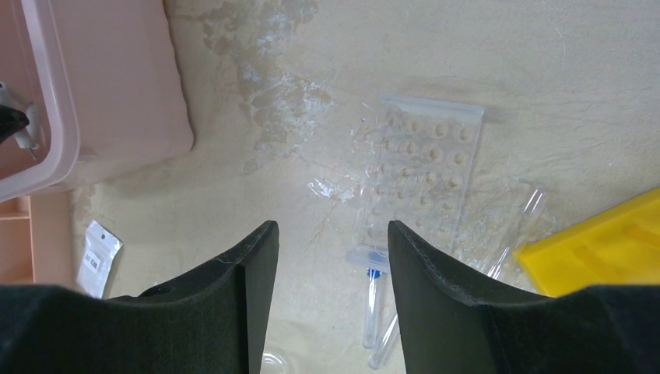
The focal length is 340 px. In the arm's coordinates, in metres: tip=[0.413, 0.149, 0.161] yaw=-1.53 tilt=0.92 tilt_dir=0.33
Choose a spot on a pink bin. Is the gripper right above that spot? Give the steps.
Pink bin: at (88, 62)
Going straight down, the gripper lands at: (395, 205)
Offset right in the image ≈ -0.204 m
Offset up in the image ≈ 0.107 m
Image right, in the arm's axes = (cos(yaw), sin(yaw)) = (cos(-1.53), sin(-1.53)) = (0.041, -0.999)
Image up, in the arm's axes = (-sin(yaw), cos(yaw)) = (0.999, 0.041)
Move = offset right × image right + offset up × image up = -0.204 × (0.041, -0.999) + 0.107 × (0.999, 0.041) = (0.099, 0.208) m
Target = tip + move = (0.413, 0.149) + (0.099, 0.208) = (0.512, 0.357) m
Distance to move = √(0.099² + 0.208²) = 0.230 m
Lined up (within 0.02 m)? 0.230 ≥ 0.02, so no
